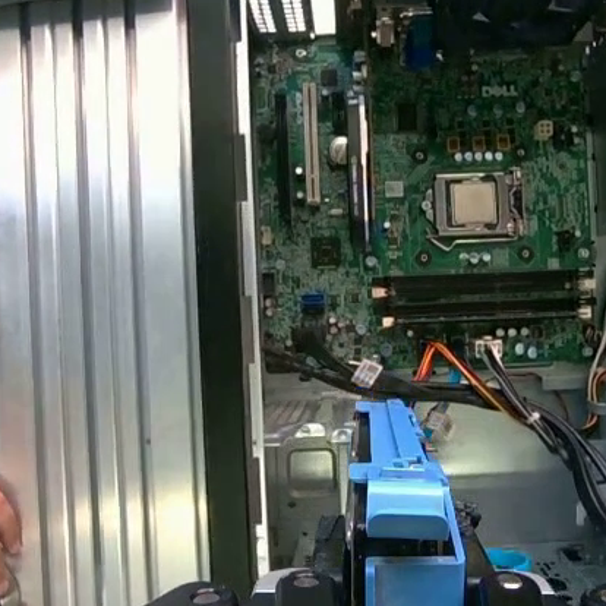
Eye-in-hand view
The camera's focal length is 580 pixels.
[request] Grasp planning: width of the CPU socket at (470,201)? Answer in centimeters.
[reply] 5.5 centimeters
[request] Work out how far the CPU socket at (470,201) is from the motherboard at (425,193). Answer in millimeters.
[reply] 33 millimeters
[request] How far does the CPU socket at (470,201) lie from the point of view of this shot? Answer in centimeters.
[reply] 42.1 centimeters
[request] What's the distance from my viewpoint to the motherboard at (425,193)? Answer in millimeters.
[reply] 424 millimeters
